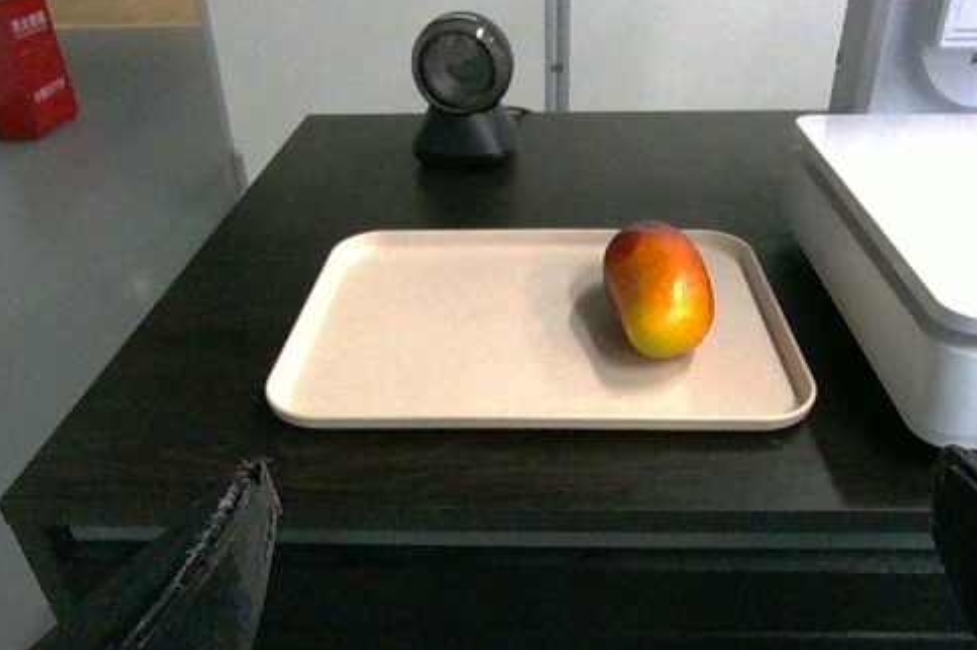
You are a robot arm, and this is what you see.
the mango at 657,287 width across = 6.0 centimeters
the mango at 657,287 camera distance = 46.2 centimeters
